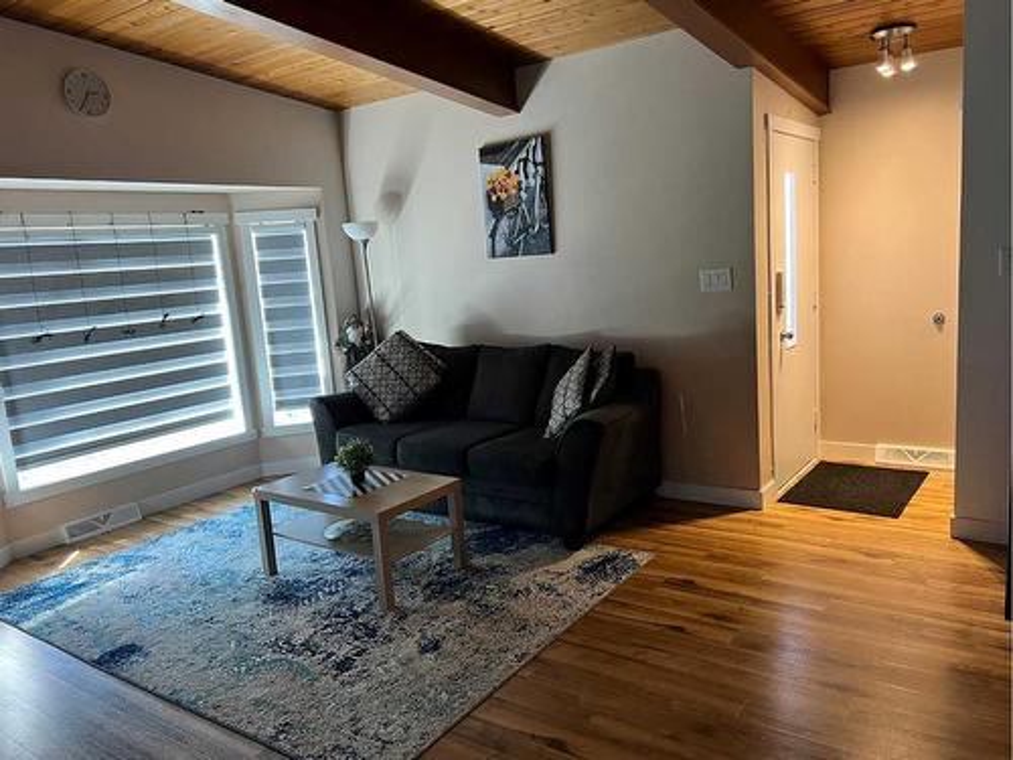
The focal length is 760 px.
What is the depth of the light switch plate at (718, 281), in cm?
401.6
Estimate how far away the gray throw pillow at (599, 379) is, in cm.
404.3
